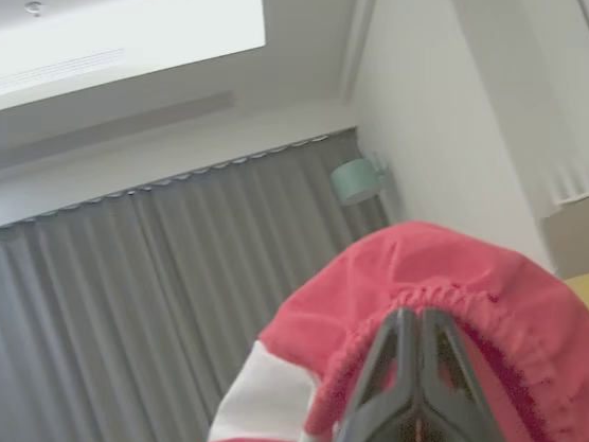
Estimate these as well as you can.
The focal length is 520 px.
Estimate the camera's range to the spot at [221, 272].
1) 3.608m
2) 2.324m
1
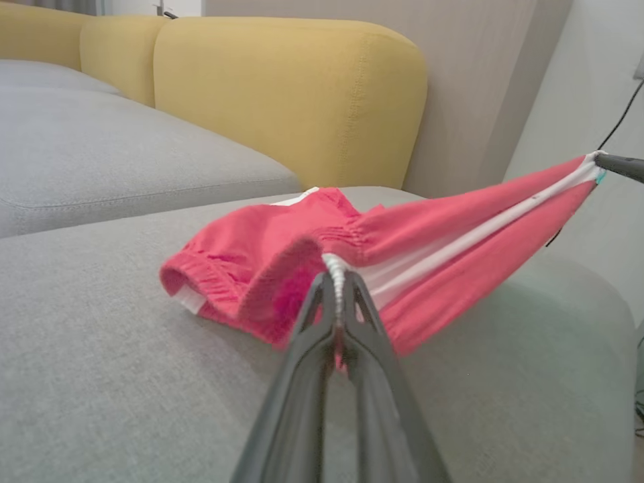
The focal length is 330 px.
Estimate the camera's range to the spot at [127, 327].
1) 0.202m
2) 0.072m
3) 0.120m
1
